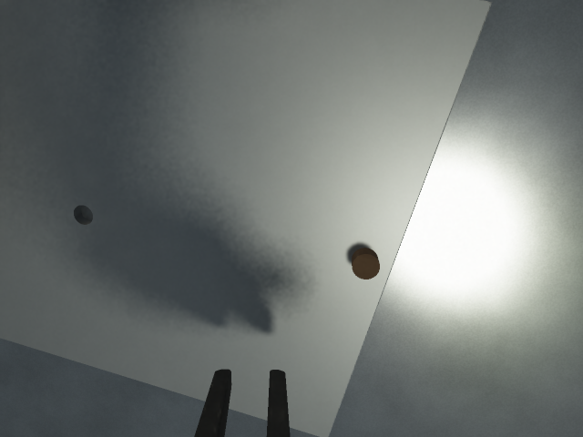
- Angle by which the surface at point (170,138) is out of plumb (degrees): 90
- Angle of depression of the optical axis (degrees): 72
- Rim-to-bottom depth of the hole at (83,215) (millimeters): 5
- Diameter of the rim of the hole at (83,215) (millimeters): 9
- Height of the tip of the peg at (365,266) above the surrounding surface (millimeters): 7
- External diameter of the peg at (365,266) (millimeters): 11
